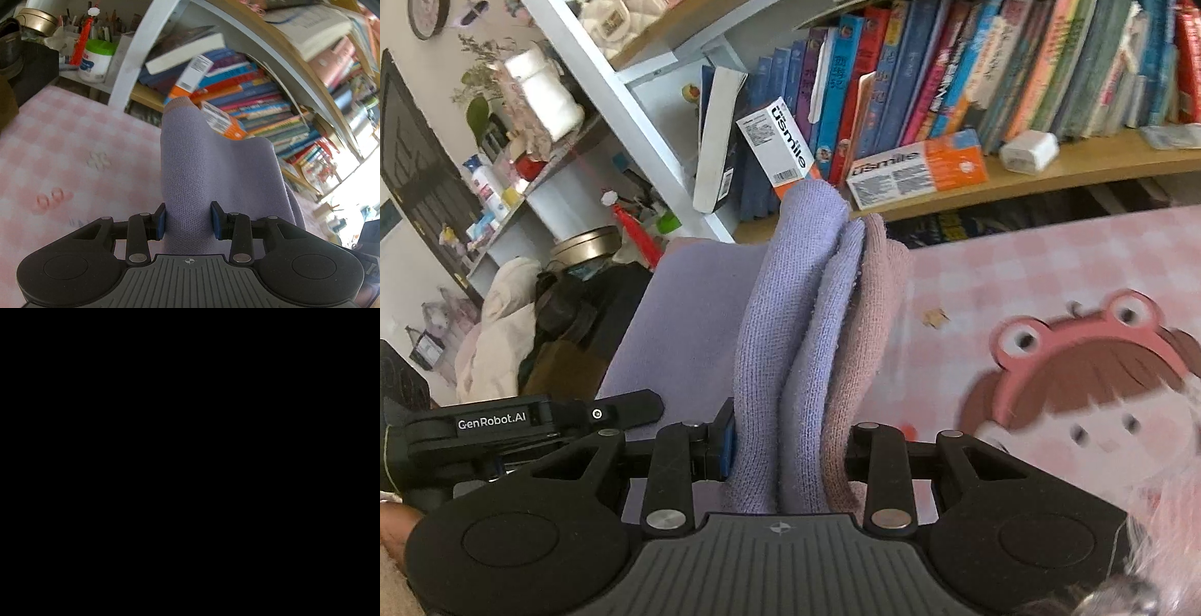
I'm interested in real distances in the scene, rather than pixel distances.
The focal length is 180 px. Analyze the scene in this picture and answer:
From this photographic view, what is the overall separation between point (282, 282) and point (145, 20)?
1.197 ft

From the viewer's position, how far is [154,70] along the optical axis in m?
0.292

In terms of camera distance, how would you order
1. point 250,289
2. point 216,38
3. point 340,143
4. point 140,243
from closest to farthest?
1. point 250,289
2. point 140,243
3. point 216,38
4. point 340,143

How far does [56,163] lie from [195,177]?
20.9 cm

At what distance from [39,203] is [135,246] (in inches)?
7.39

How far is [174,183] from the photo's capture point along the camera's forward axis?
133 mm

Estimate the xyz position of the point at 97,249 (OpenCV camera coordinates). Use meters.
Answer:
(-0.039, 0.036, 0.060)

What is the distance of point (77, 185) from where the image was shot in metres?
0.205

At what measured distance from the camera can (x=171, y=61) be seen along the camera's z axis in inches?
11.42

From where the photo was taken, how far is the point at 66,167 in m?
0.210

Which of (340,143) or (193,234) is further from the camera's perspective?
(340,143)

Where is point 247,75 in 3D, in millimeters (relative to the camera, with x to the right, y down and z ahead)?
(145, -226, 396)

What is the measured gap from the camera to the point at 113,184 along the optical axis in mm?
241

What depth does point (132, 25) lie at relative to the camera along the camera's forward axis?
0.386 meters

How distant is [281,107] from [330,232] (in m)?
0.547

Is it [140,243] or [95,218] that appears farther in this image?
[95,218]

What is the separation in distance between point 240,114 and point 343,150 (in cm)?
55.6

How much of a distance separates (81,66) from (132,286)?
18.39 inches

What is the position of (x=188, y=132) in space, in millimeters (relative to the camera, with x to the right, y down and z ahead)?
(-2, -28, 153)

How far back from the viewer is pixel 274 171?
0.183 metres

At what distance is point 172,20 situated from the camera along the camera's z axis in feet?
1.392

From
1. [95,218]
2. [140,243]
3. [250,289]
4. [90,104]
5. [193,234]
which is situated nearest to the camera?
[250,289]

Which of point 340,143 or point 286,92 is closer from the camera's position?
point 286,92
